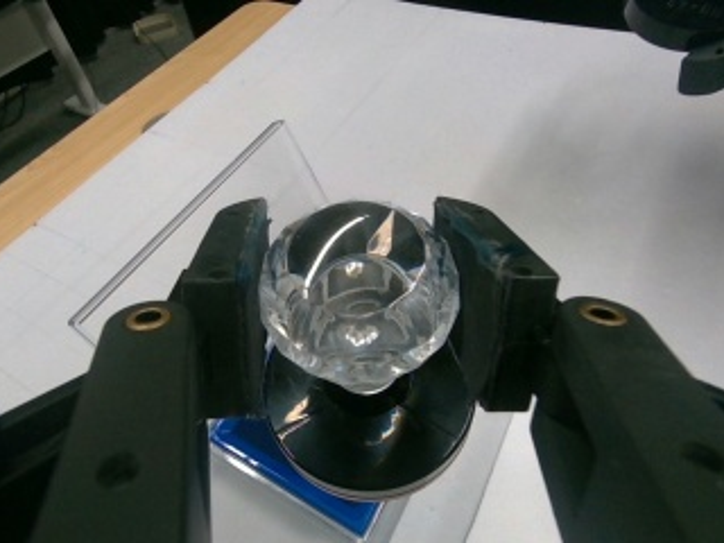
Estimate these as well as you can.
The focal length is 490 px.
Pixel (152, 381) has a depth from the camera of 6 centimeters.
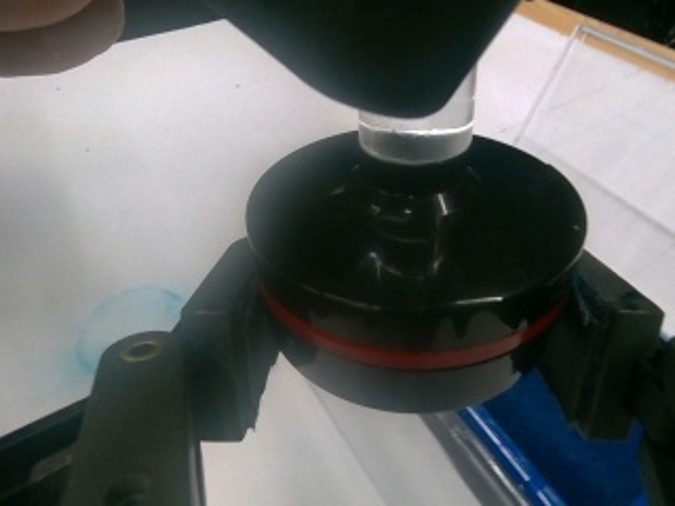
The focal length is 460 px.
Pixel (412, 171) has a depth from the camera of 8 centimeters.
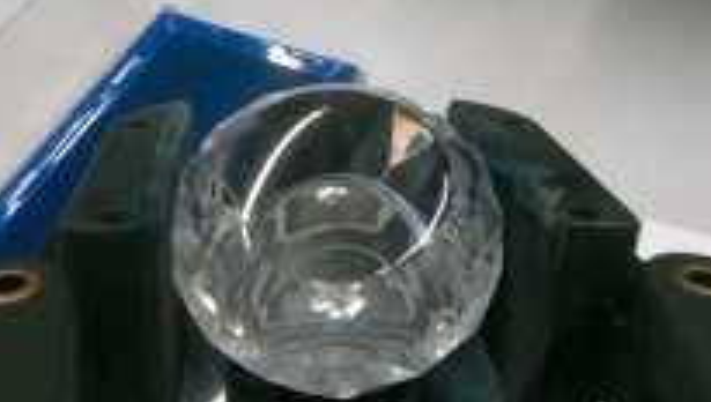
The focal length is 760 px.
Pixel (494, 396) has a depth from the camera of 10 centimeters.
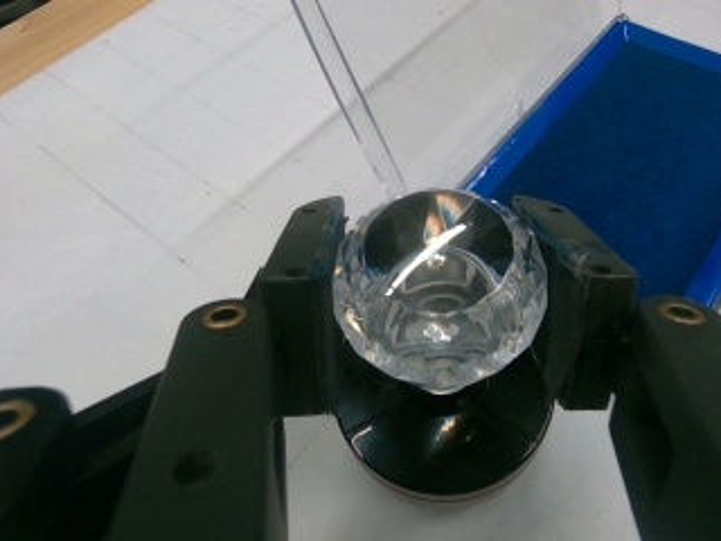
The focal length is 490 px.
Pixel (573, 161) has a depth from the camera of 16 centimeters.
